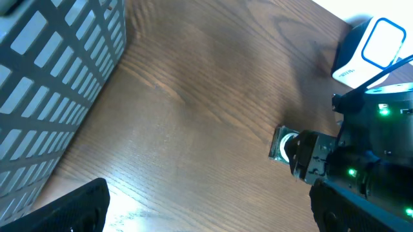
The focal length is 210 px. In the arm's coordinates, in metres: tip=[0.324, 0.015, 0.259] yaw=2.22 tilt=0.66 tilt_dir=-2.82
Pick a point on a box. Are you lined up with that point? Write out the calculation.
Box: at (281, 144)
Where the gripper would land, going straight down: (167, 161)
Error right in the image ≈ 0.203 m
Error up in the image ≈ 0.031 m
Image right, in the arm's axes = (cos(yaw), sin(yaw)) = (cos(2.22), sin(2.22)) = (-0.605, 0.797)
Image up, in the arm's axes = (-sin(yaw), cos(yaw)) = (-0.797, -0.605)
Move = error right × image right + error up × image up = 0.203 × (-0.605, 0.797) + 0.031 × (-0.797, -0.605) = (-0.148, 0.143) m
New position = tip + move = (0.324, 0.015) + (-0.148, 0.143) = (0.176, 0.158) m
Distance to move = √((-0.148)² + 0.143²) = 0.206 m
Lined up (within 0.02 m)? 0.206 ≥ 0.02, so no
